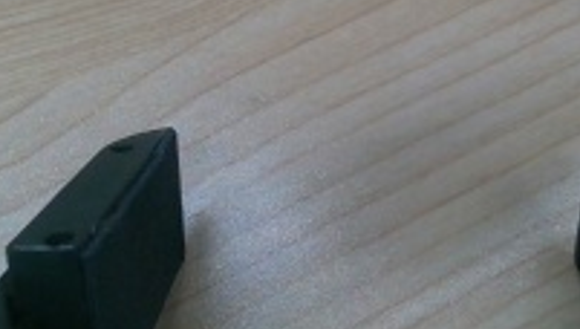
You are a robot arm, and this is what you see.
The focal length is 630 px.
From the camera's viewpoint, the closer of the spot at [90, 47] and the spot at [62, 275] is the spot at [62, 275].
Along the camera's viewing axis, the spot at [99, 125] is one hundred twenty millimetres out.
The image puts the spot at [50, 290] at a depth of sixty-seven millimetres.
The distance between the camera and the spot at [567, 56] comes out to one hundred twenty-three millimetres.
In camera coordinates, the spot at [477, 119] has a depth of one hundred eighteen millimetres.
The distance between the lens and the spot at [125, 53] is one hundred twenty-seven millimetres.
